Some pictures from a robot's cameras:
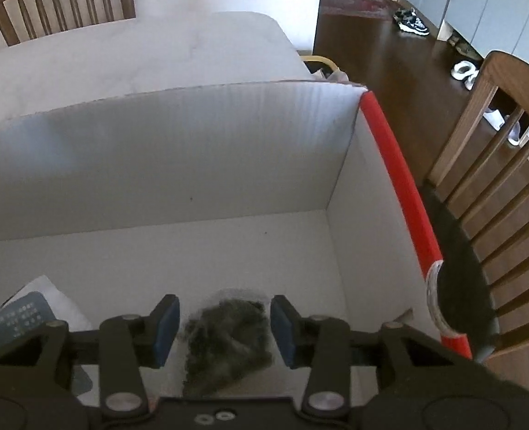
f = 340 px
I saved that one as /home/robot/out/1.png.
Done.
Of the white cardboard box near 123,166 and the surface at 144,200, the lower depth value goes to the white cardboard box near 123,166.
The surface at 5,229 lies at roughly 20 cm from the camera.
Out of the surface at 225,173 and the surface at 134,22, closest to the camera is the surface at 225,173.
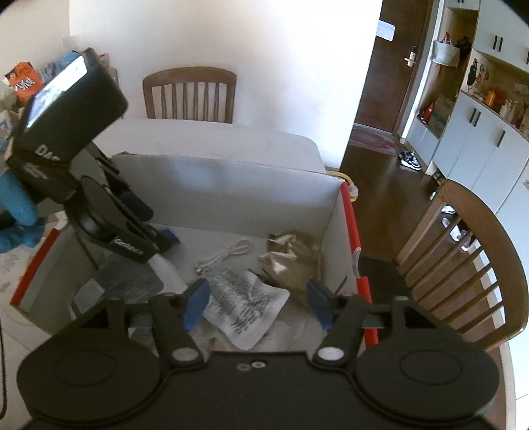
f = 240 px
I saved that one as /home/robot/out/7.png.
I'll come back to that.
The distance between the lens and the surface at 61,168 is 10 cm.
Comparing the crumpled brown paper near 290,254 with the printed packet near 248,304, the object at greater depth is the crumpled brown paper.
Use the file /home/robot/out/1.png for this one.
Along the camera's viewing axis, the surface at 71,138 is 15 cm out.
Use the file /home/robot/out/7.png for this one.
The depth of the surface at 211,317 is 21 cm.
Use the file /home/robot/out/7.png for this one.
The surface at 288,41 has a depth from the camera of 87 cm.
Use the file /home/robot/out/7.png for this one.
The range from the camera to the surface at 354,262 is 19 cm.
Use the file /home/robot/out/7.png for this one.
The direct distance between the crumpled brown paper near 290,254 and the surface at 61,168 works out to 22 cm.
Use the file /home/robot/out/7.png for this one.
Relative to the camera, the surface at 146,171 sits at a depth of 26 cm.
